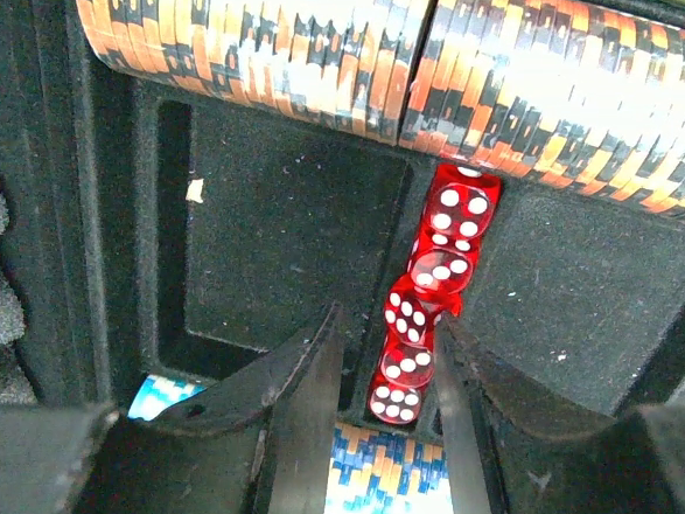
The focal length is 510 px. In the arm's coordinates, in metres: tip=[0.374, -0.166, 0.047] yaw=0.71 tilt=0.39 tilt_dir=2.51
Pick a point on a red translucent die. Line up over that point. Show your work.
Red translucent die: at (398, 397)
Spot straight below the gripper: (386, 307)
Gap right in the picture ≈ 0.003 m
Gap up in the picture ≈ -0.034 m
Picture right, in the arm's axes = (cos(yaw), sin(yaw)) = (cos(0.71), sin(0.71)) = (0.758, 0.652)
Picture up, in the arm's axes = (-sin(yaw), cos(yaw)) = (-0.652, 0.758)
Move = gap right × picture right + gap up × picture up = 0.003 × (0.758, 0.652) + (-0.034) × (-0.652, 0.758) = (0.024, -0.024) m
Goal = tip + move = (0.374, -0.166) + (0.024, -0.024) = (0.398, -0.190) m
Distance to move = √(0.024² + (-0.024)²) = 0.034 m
Lined up before the move (within 0.02 m)? 0.034 ≥ 0.02, so no
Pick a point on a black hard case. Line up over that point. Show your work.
Black hard case: at (281, 205)
Spot straight below the gripper: (386, 307)
Gap right in the picture ≈ -0.036 m
Gap up in the picture ≈ 0.024 m
Picture right, in the arm's axes = (cos(yaw), sin(yaw)) = (cos(0.71), sin(0.71)) = (0.758, 0.652)
Picture up, in the arm's axes = (-sin(yaw), cos(yaw)) = (-0.652, 0.758)
Move = gap right × picture right + gap up × picture up = -0.036 × (0.758, 0.652) + 0.024 × (-0.652, 0.758) = (-0.043, -0.005) m
Goal = tip + move = (0.374, -0.166) + (-0.043, -0.005) = (0.331, -0.171) m
Distance to move = √((-0.043)² + (-0.005)²) = 0.043 m
Lined up before the move (within 0.02 m)? 0.043 ≥ 0.02, so no
